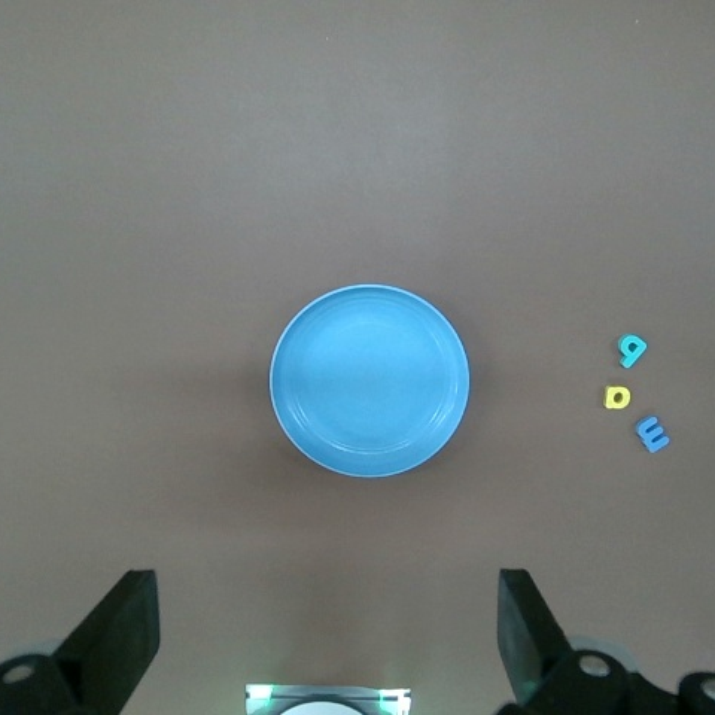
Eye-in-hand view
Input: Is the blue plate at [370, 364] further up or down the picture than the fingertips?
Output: up
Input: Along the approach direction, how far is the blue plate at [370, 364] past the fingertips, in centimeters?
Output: approximately 43.0 cm
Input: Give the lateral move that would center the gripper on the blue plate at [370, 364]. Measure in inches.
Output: 0.5 in to the right
